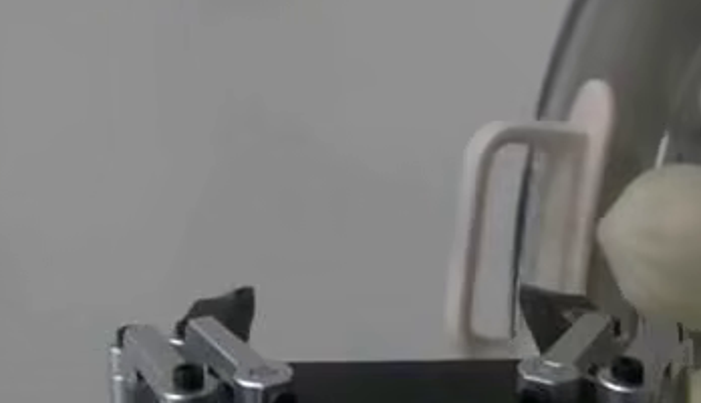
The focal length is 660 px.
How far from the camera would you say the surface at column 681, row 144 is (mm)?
I'd say 325 mm.
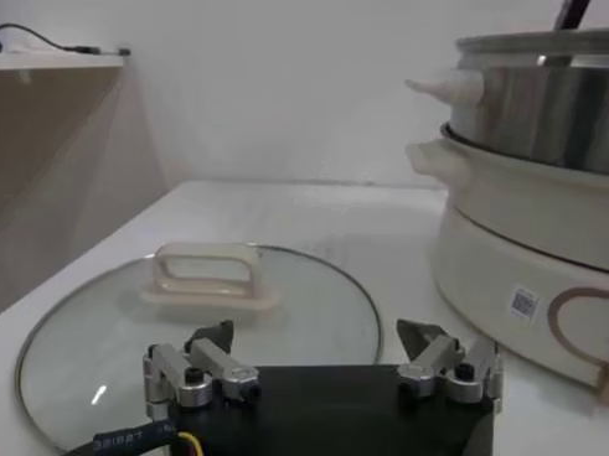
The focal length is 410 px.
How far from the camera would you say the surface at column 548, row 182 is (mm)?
I'd say 254 mm.
